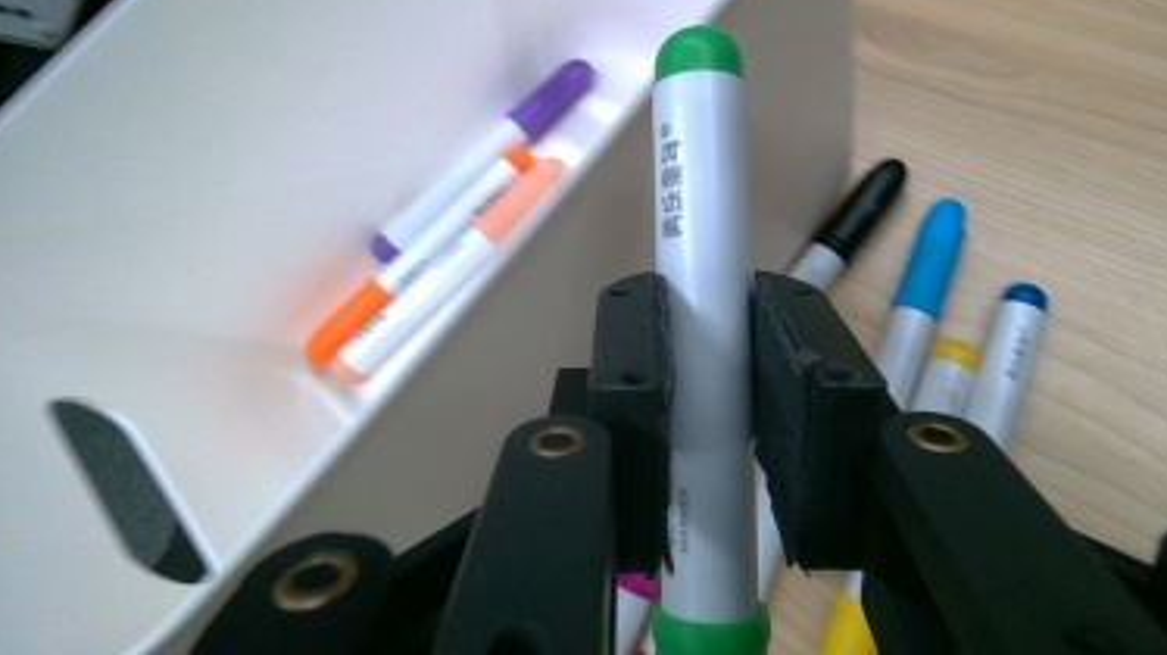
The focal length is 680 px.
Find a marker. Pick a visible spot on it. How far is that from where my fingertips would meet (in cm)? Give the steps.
Where the fingertips would meet: at (701, 319), depth ≈ 11.2 cm
Marker: at (441, 207), depth ≈ 30.8 cm
Forward = object depth − fingertip depth = 30.8 − 11.2 = 19.6 cm
Right of the fingertips ≈ -10.2 cm
Down from the fingertips ≈ -3.9 cm
Total distance = √(forward² + right² + down²) = √(19.6² + (-10.2)² + (-3.9)²) = 22.4 cm
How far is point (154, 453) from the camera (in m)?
0.21
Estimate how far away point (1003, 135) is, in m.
0.26
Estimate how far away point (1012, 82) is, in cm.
27.2
